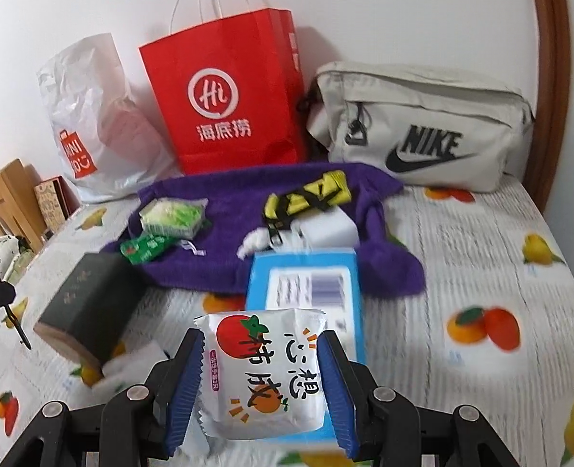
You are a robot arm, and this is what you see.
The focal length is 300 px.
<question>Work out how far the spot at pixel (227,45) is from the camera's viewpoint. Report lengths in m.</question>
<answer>0.360 m</answer>
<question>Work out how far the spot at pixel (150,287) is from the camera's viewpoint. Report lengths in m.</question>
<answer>0.325 m</answer>
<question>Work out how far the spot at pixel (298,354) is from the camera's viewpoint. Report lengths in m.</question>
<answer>0.111 m</answer>
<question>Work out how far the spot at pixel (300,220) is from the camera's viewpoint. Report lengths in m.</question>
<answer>0.319 m</answer>
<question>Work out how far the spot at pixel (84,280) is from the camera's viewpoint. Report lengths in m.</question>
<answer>0.259 m</answer>
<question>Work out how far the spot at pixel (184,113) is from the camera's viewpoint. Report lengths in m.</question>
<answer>0.445 m</answer>
